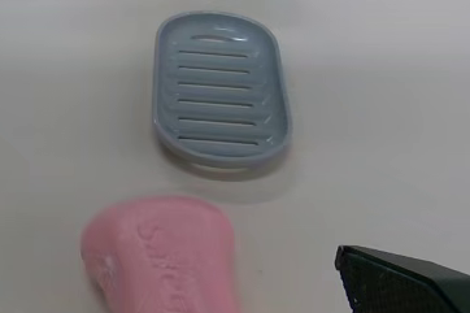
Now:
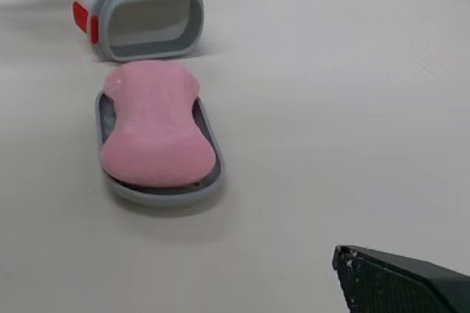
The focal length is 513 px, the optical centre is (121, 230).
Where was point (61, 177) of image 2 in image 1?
[109, 121]
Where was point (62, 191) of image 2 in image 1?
[109, 138]
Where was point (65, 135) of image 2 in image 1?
[119, 72]
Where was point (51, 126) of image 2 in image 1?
[105, 60]
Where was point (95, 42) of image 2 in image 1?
out of view
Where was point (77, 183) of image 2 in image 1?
[125, 130]
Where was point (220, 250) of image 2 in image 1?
[273, 224]
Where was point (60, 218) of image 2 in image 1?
[103, 169]
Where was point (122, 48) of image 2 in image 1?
out of view
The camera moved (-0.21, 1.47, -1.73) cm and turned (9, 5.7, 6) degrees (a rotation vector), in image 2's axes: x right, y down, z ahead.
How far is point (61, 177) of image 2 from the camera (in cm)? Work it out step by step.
Match in image 1: (109, 121)
Lens distortion: small
With the camera's turn undone = (109, 121) rotated by (-9, -5.7, -6) degrees = (51, 207)
Shift in y = 207 - 177 = 30 px
Pixels from centre = 207 - 230 = -23 px
Depth = (focal length · move down - pixels from centre · move ahead) / shift = (513 · 1.47 - (-23) · (-1.73)) / 30 = (754.11 - 39.79) / 30 = 714.32 / 30 = 23.8 cm
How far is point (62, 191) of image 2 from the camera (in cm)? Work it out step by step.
Match in image 1: (109, 138)
Lens distortion: small
With the camera's turn undone = (109, 138) rotated by (-9, -5.7, -6) degrees = (53, 223)
Shift in y = 223 - 191 = 32 px
Pixels from centre = 223 - 230 = -7 px
Depth = (focal length · move down - pixels from centre · move ahead) / shift = (513 · 1.47 - (-7) · (-1.73)) / 32 = (754.11 - 12.11) / 32 = 742 / 32 = 23.2 cm
